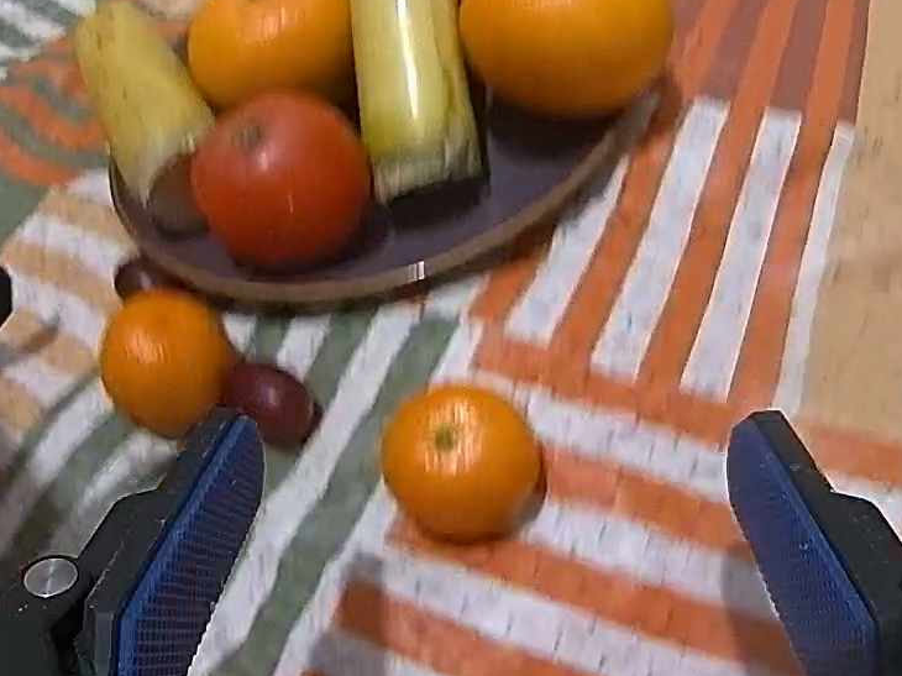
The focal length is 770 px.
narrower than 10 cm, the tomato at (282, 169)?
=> yep
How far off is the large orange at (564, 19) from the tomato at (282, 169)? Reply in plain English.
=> Just about 8.7 cm.
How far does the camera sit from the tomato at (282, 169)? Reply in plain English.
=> Somewhere near 19.7 cm.
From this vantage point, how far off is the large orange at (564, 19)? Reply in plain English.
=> The depth is 20.7 cm.
